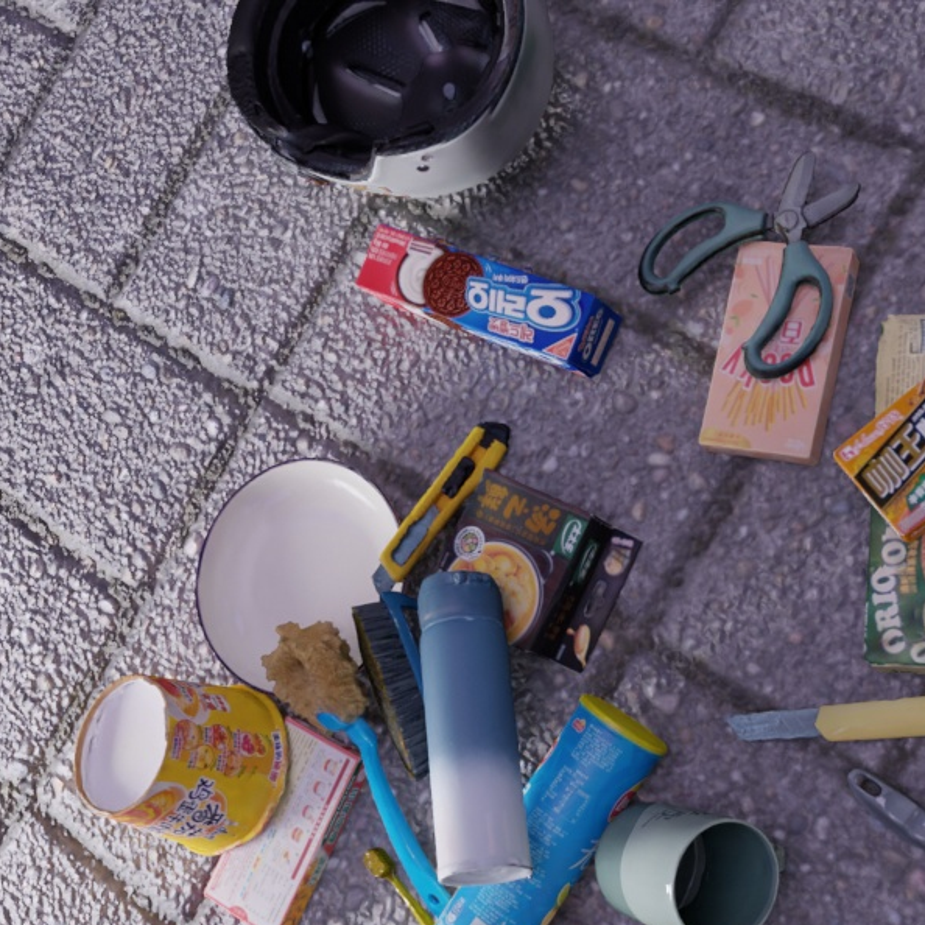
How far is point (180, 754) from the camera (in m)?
1.044
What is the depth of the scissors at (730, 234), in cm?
103.1
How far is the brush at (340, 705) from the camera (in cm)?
105.9
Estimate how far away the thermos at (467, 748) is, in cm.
98.9
